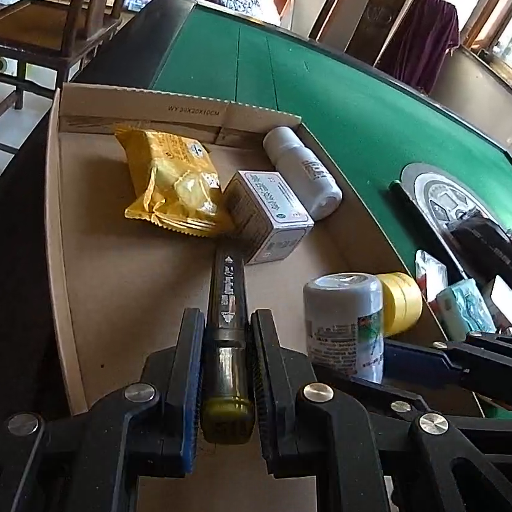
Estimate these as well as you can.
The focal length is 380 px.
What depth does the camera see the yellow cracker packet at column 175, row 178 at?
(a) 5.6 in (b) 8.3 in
(b)
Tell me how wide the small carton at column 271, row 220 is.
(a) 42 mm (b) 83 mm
(a)
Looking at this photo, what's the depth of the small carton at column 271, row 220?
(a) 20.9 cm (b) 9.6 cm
(a)
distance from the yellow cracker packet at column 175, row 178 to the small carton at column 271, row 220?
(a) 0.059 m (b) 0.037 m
(a)
